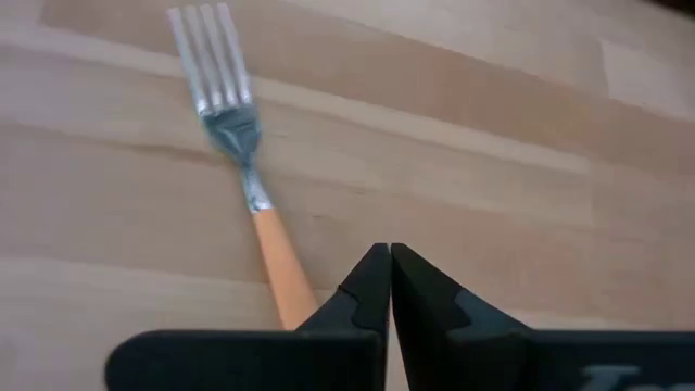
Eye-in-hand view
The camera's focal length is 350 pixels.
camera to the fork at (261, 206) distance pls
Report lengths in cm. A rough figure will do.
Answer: Roughly 14cm
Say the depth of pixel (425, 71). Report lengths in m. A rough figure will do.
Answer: Roughly 0.18m
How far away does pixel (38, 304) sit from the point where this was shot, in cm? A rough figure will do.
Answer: Roughly 12cm
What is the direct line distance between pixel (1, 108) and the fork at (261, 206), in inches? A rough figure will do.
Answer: Roughly 4in
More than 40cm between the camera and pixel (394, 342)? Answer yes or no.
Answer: No
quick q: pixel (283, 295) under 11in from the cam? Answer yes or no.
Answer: Yes
